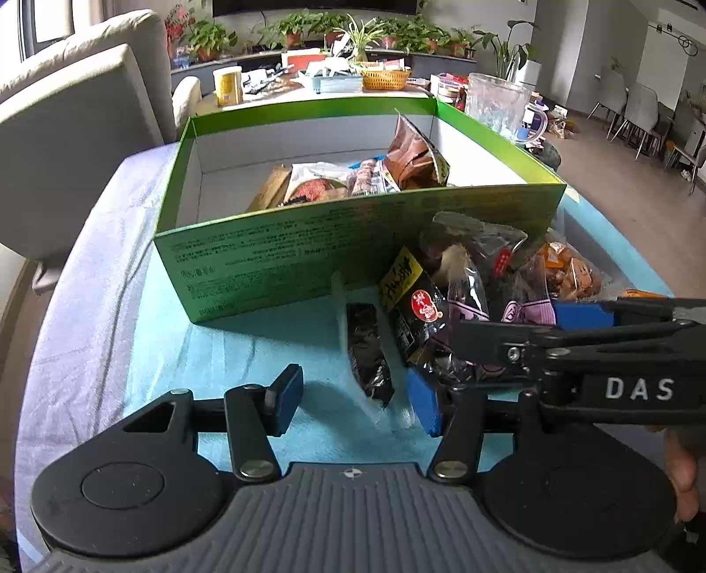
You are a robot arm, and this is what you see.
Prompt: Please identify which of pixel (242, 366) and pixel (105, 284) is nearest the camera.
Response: Pixel (242, 366)

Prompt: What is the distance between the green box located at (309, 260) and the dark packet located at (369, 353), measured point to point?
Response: Around 5.9 centimetres

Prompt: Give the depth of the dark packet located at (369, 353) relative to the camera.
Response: Around 16.5 centimetres

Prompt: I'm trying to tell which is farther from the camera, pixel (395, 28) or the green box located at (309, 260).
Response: Pixel (395, 28)

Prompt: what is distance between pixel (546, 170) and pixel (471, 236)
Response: Around 11.6 centimetres

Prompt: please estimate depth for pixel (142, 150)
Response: Around 49.4 centimetres

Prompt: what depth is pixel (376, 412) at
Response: Around 15.4 centimetres

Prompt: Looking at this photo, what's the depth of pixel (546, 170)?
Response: Around 21.3 centimetres

